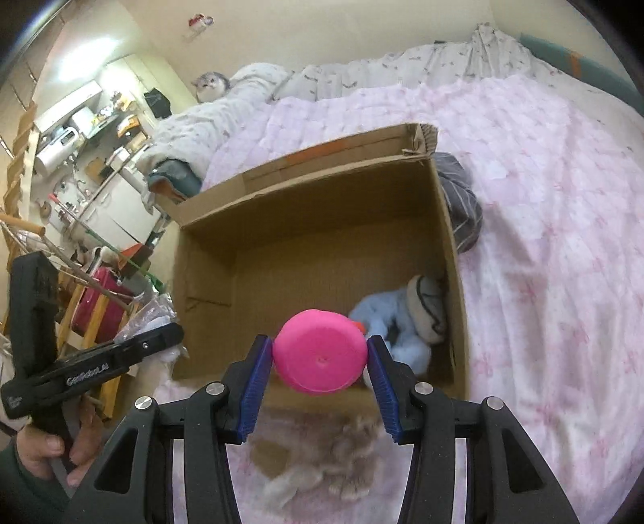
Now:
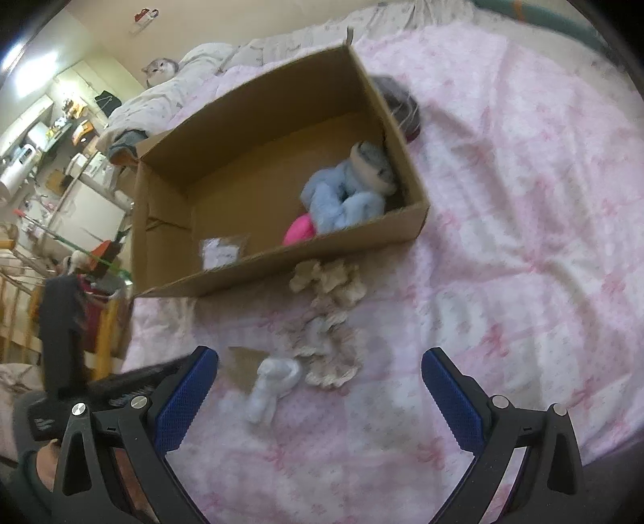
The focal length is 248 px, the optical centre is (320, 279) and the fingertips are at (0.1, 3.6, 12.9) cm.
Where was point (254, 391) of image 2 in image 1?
[277, 478]
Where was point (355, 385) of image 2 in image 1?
[365, 498]
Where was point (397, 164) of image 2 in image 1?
[452, 322]
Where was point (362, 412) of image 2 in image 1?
[366, 514]
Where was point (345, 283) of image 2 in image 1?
[377, 420]
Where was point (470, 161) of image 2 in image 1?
[520, 294]
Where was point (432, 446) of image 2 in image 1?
out of view
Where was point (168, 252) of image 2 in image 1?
[206, 332]
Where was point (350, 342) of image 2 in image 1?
[371, 470]
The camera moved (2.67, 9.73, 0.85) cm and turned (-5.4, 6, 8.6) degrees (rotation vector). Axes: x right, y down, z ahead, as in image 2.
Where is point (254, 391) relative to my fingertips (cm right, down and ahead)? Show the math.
Match in image 1: (277, 478)
Lens distortion: too large to triangulate
Depth by eye ≈ 19.3 cm
Right of the camera ≈ -5.7 cm
Down from the camera ≈ 9.6 cm
Offset = (right, down, depth) - fingertips = (-5.7, 9.6, 19.3) - (0.1, 3.6, 12.9) = (-5.8, 6.0, 6.4) cm
Between the fingers? no
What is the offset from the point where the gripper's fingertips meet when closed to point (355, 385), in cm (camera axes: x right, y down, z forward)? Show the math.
Match in image 1: (365, 498)
Lens distortion: too large to triangulate
Depth by eye ≈ 17.6 cm
Right of the camera ≈ 2.7 cm
Down from the camera ≈ 8.1 cm
Offset = (right, down, depth) - fingertips = (2.7, 8.1, 17.6) - (0.1, 3.6, 12.9) = (2.6, 4.5, 4.7) cm
Between the fingers? no
